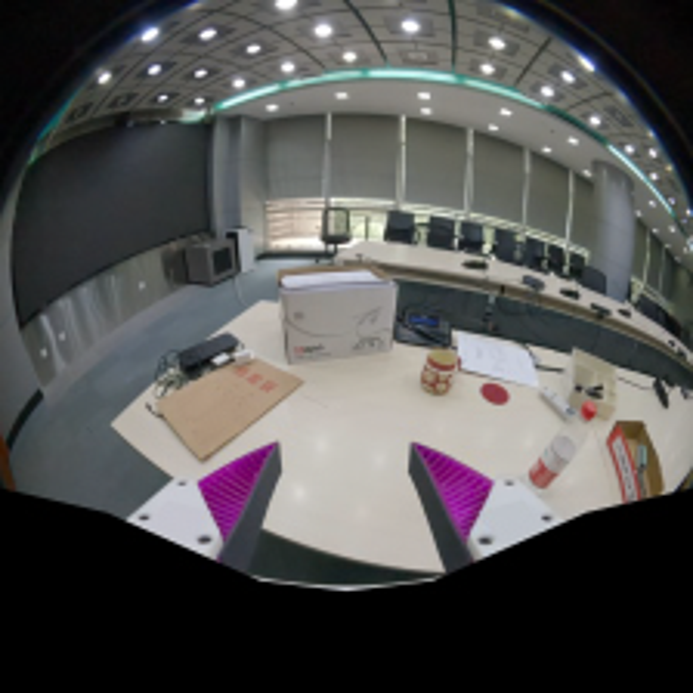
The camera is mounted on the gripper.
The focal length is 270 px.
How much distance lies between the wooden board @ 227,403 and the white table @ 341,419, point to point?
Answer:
Approx. 28.1 cm
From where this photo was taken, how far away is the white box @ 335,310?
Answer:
Approx. 71.0 cm
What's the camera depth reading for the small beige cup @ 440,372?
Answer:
Approx. 62.8 cm
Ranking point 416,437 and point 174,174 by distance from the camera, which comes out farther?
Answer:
Point 174,174
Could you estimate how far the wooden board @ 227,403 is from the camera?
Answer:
Approx. 60.1 cm
